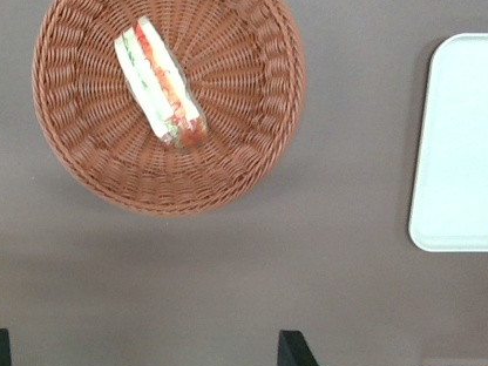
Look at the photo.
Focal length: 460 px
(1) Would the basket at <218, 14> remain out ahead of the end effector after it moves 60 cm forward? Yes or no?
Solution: no
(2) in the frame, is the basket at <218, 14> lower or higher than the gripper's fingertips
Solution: higher
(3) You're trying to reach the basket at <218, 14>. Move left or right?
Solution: right
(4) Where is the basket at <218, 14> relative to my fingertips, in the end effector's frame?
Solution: 5.6 cm right, then 19.0 cm up, then 38.4 cm forward
